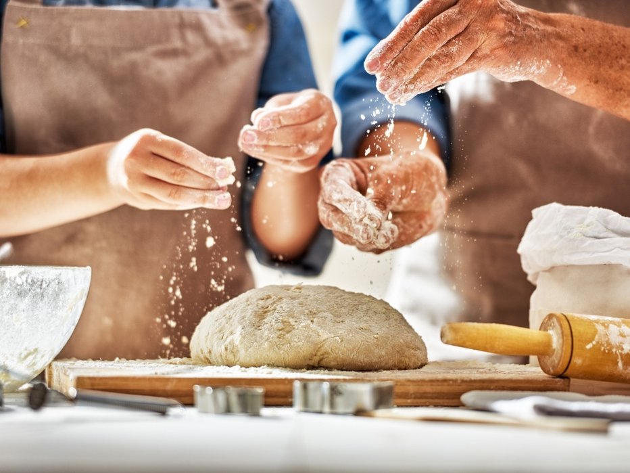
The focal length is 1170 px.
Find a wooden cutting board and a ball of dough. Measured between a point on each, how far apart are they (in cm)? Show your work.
Wooden cutting board: at (281, 383), depth ≈ 101.6 cm
Ball of dough: at (308, 331), depth ≈ 109.2 cm
Gap in the image plane ≈ 4.5 cm
Depth gap = 109.2 - 101.6 = 7.6 cm
Total distance = √(gap in the image plane² + depth gap²) = √(4.5² + 7.6²) = 8.8 cm
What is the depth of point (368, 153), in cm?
143.0
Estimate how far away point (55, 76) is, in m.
1.422
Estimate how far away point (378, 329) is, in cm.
111.5
